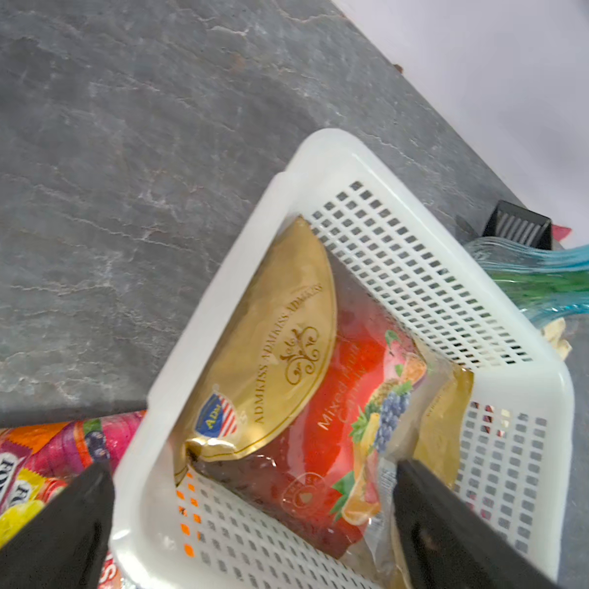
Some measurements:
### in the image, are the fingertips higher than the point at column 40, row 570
Yes.

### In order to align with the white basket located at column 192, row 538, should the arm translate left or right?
For the white basket located at column 192, row 538, it's left.

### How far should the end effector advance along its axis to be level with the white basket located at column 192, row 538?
That'd be 3.8 centimeters.

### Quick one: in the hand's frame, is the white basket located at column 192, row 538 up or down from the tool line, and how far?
Move 10.1 centimeters down.

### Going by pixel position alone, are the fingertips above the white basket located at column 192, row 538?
Yes.

